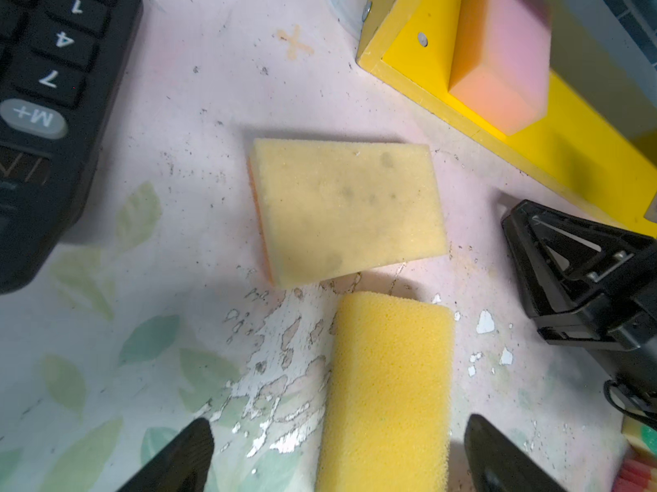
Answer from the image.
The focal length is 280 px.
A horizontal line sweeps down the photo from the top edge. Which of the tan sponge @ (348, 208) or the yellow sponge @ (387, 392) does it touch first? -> the tan sponge
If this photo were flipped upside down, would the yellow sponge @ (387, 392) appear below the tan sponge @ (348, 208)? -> no
